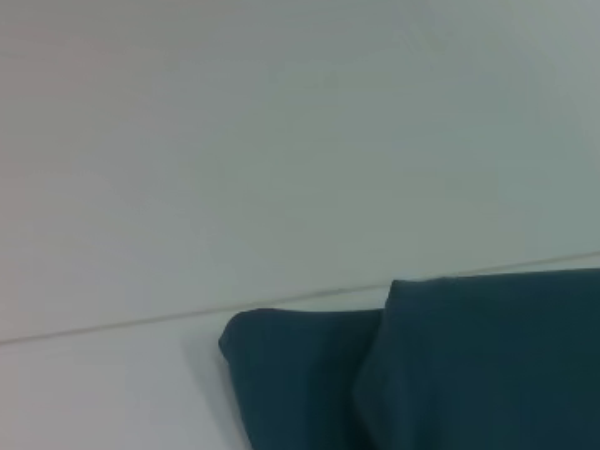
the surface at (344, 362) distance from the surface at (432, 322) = 3.5cm
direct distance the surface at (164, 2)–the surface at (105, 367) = 27.1cm
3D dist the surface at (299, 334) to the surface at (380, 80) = 19.5cm
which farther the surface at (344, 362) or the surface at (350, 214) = The surface at (350, 214)
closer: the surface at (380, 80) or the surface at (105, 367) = The surface at (105, 367)
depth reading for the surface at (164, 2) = 53.5cm
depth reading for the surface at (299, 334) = 33.0cm
